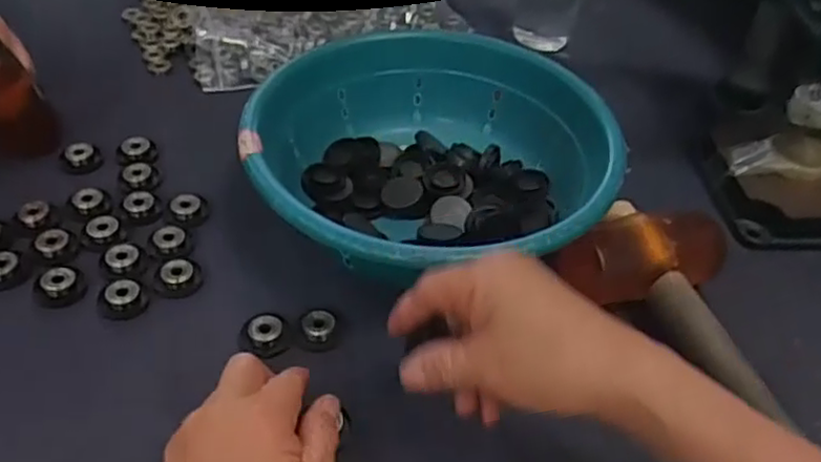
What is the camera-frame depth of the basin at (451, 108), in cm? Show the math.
Edge pixels: (252, 184), (611, 113)
Actual size across the view ~ 26.2 cm
Size in pixels = sqrt((611 - 252)**2 + (184 - 113)**2) = 366 px
Focal length ~ 710 px
Distance from the camera = focal length * actual size / size in pixels = 710 * 26.2 / 366 = 50.8 cm
